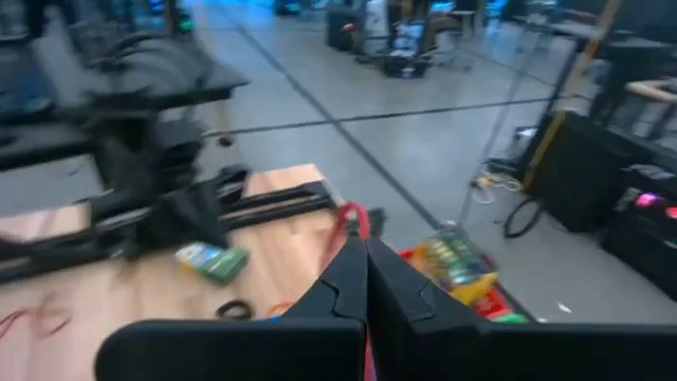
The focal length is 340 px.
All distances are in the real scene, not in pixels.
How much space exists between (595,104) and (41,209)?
3265mm

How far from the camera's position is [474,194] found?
2.421 meters

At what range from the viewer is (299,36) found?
545.6 centimetres

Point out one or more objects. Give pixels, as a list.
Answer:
- red rubber band [352,220]

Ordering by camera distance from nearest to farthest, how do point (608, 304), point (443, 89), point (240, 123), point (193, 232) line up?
1. point (193, 232)
2. point (608, 304)
3. point (240, 123)
4. point (443, 89)

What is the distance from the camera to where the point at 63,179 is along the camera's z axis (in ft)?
2.663

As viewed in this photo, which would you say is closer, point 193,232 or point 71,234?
point 193,232

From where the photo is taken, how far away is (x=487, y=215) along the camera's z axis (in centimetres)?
223.6

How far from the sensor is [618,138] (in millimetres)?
2022

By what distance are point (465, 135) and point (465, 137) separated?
26mm

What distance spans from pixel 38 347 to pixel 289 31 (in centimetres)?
587.3

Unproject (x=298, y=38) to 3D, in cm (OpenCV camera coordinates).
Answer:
(-57.6, -241.6, 535.6)

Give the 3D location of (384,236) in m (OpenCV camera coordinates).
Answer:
(0.282, 0.253, 1.976)

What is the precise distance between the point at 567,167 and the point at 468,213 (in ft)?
2.134

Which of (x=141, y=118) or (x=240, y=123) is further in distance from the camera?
(x=240, y=123)

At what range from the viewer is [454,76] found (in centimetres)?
466.1

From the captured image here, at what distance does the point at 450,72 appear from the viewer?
4.776m

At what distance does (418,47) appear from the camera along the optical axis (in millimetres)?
4619
